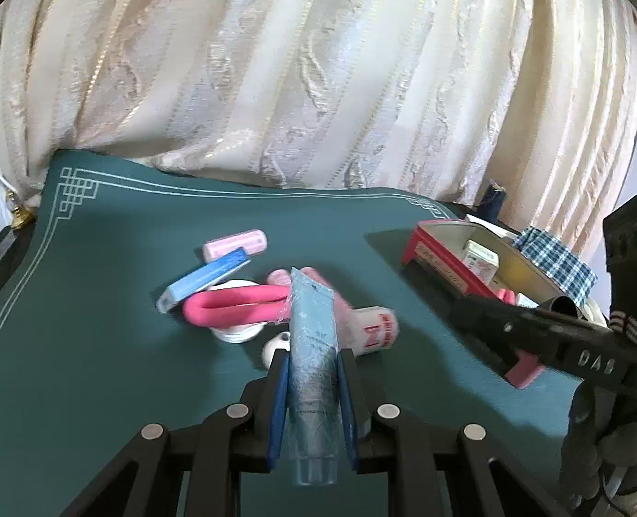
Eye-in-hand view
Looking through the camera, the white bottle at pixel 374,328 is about 0.220 meters away.
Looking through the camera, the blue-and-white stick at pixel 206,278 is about 0.222 meters away.
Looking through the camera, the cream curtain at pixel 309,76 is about 0.364 meters away.
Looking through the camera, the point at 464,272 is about 0.287 meters away.
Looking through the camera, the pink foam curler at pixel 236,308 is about 0.209 meters away.
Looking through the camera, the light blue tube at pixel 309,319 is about 0.127 meters away.
